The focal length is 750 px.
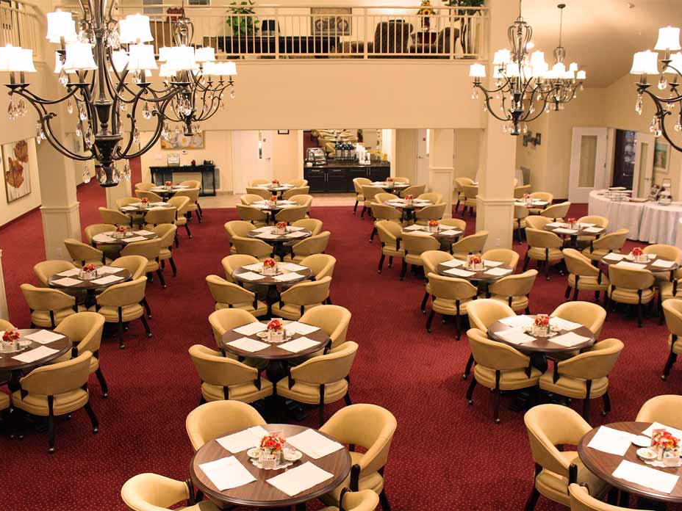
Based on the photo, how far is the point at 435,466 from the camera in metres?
5.91

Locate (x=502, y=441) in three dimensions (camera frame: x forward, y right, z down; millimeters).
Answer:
(6297, 1363, 1573)

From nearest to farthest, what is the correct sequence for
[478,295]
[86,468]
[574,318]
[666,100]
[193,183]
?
1. [666,100]
2. [86,468]
3. [574,318]
4. [478,295]
5. [193,183]

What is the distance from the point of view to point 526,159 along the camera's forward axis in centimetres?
1993

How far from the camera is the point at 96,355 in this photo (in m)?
7.26

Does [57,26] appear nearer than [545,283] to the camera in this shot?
Yes

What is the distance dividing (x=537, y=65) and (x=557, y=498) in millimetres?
5638

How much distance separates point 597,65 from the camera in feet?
53.7

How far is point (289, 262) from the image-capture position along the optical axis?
33.4ft

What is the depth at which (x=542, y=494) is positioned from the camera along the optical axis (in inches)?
194

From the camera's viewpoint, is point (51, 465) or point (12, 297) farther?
point (12, 297)

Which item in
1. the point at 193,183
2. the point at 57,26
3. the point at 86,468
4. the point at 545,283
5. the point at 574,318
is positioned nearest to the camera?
the point at 57,26

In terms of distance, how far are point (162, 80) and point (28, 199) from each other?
7.67 metres

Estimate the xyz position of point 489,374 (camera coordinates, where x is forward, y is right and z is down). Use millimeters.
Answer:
(6712, 1333, 1075)

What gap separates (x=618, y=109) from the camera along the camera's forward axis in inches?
686

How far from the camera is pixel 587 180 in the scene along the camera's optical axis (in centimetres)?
1867

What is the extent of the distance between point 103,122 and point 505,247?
8.67 metres

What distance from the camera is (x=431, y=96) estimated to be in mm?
11422

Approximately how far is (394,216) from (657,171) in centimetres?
663

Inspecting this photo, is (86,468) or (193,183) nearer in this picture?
(86,468)

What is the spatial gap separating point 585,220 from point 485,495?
7465 mm

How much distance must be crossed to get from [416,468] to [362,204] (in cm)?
1234

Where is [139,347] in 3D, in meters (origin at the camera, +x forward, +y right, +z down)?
(8.57, -2.30, 1.05)
